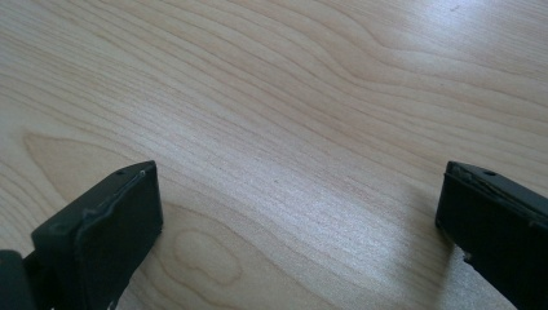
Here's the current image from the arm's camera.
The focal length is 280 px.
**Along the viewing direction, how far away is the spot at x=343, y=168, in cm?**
10.7

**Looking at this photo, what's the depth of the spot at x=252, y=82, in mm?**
124

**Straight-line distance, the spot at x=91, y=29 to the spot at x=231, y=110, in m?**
0.088

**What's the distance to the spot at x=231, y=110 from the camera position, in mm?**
118

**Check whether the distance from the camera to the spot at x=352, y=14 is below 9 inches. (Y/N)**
Y

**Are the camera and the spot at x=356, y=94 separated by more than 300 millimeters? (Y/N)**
N

